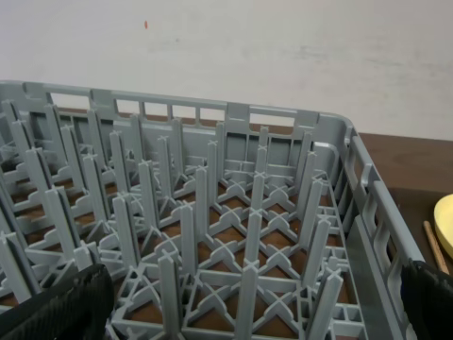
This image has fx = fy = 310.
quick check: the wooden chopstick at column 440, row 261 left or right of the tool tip right
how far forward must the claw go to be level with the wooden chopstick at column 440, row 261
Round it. 0.17 m
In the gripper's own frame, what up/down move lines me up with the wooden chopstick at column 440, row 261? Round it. 0.15 m down
